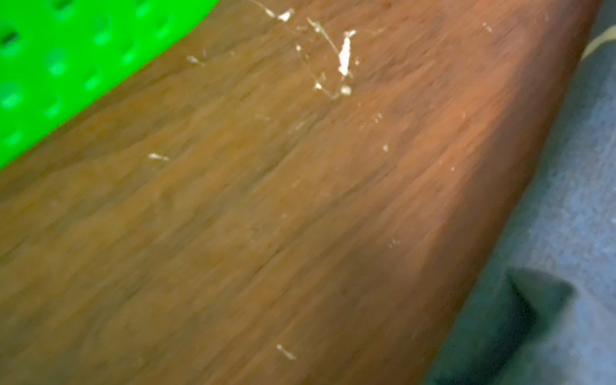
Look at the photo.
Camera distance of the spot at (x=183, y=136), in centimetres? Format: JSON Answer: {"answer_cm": 11.1}
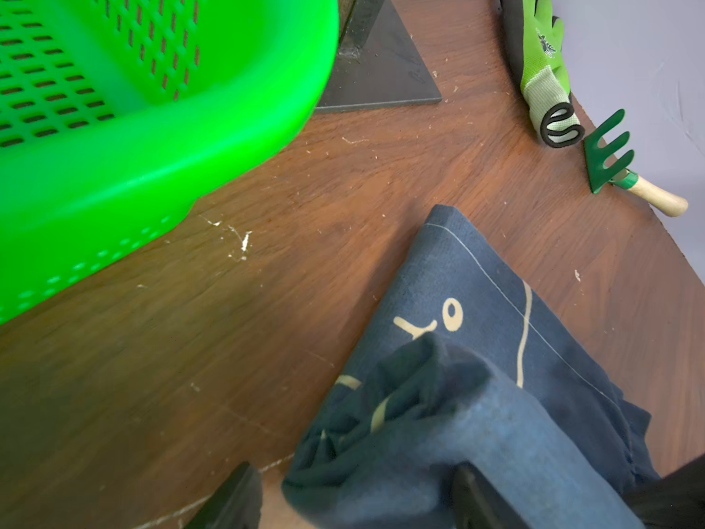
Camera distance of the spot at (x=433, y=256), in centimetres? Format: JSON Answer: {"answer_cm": 18.6}
